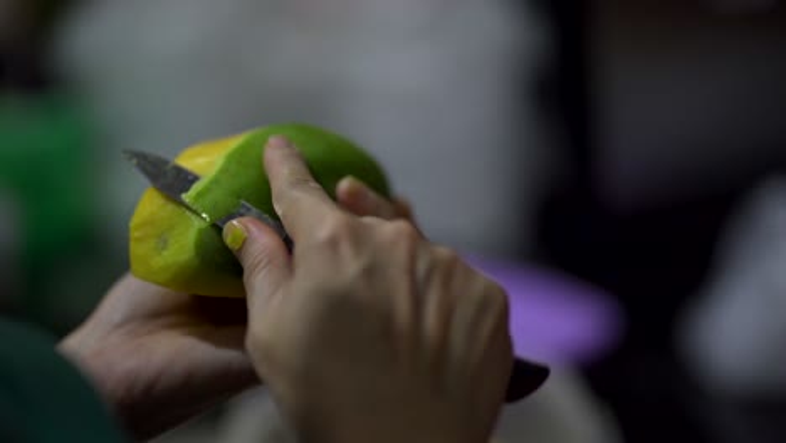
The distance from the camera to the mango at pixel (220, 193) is 0.707 m.
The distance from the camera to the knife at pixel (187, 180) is 0.722 m.
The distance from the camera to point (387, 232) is 0.643 m.
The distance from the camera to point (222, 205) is 0.705 m.
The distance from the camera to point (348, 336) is 0.611 m.
